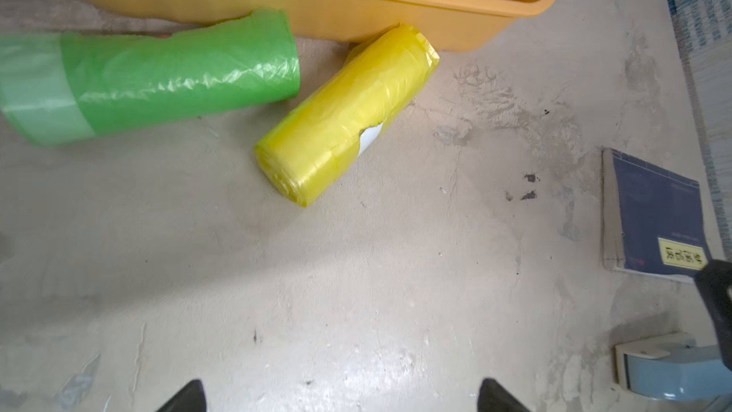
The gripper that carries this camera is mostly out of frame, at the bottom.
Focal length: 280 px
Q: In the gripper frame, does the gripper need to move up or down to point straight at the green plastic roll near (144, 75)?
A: up
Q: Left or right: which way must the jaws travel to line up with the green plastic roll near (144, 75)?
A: left
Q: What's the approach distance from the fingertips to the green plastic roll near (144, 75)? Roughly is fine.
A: about 0.10 meters
